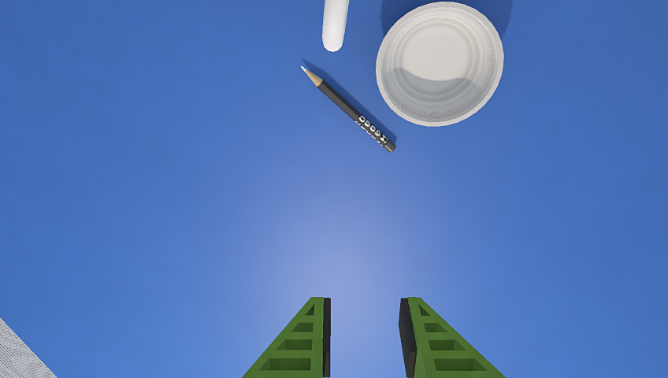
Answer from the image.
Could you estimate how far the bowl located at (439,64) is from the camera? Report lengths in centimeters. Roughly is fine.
31

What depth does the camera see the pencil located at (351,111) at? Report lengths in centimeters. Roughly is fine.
33

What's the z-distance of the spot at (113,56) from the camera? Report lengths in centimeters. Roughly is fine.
33

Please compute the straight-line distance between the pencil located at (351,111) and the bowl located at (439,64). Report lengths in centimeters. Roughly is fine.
6

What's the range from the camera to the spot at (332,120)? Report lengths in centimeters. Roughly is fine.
34

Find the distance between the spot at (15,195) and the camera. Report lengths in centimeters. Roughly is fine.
39

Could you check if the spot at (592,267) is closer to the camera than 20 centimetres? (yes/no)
no

